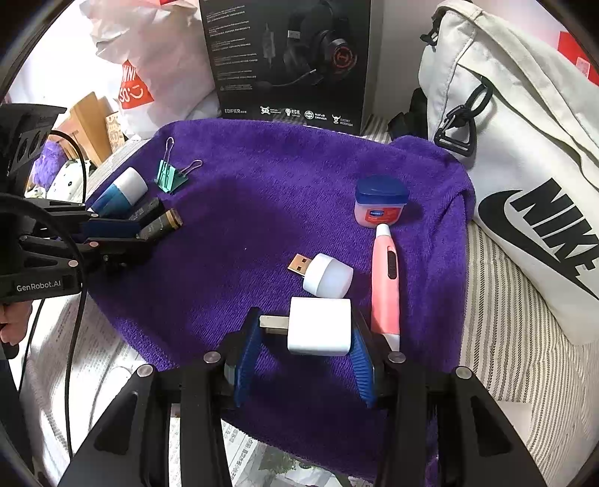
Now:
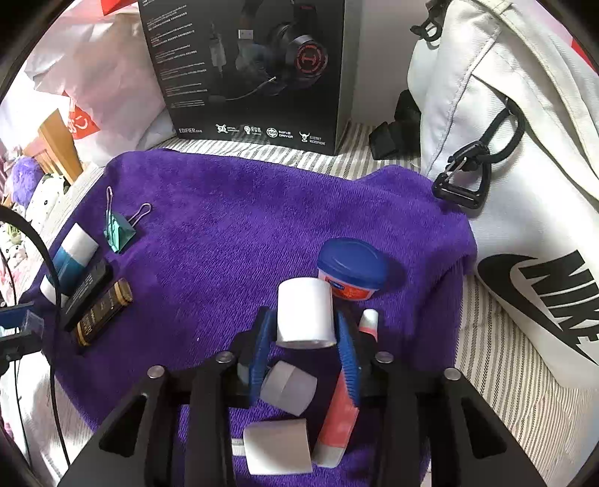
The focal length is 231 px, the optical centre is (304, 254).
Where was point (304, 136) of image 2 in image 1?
[336, 118]
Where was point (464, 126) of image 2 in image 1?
[455, 100]
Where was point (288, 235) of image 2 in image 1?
[325, 181]
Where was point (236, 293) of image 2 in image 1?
[281, 217]
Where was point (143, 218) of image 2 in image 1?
[194, 170]
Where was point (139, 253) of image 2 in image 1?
[190, 193]
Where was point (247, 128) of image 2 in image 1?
[288, 110]
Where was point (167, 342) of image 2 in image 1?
[213, 255]
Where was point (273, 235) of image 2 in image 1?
[313, 181]
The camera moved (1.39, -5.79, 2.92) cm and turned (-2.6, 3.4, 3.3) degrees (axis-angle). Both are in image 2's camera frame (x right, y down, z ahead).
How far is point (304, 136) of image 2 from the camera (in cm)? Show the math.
Match in image 1: (336, 118)
Lens distortion: too large to triangulate
Depth by eye ≈ 20.3 cm
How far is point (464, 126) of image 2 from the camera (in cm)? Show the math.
Match in image 1: (455, 100)
Lens distortion: too large to triangulate
Depth by eye ≈ 8.4 cm
